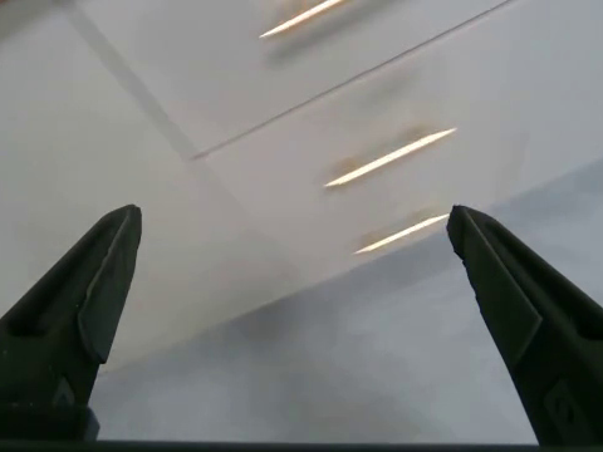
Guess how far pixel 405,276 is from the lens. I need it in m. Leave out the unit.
0.896
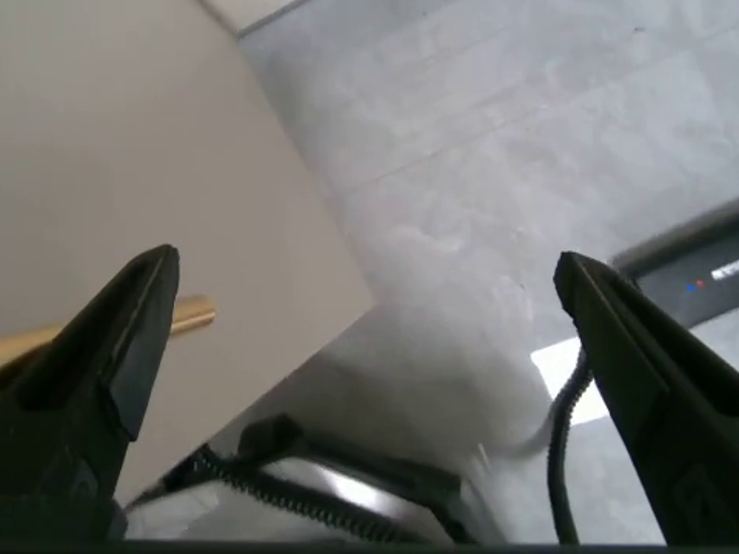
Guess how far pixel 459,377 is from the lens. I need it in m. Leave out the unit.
0.706
